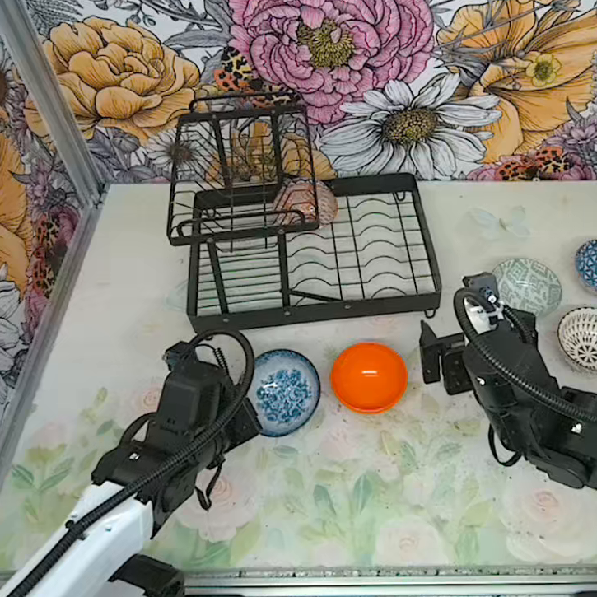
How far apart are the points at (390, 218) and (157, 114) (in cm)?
46.7
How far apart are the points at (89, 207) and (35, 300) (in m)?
0.25
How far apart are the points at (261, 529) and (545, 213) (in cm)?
76.1
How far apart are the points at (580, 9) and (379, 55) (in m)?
0.33
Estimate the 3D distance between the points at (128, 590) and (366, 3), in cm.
84.6
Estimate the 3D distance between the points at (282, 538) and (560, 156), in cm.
85.1
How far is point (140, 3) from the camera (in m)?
0.98
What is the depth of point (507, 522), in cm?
83.6
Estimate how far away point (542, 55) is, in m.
1.06
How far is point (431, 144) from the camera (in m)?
1.21
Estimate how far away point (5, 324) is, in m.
0.98
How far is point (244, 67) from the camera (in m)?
1.07
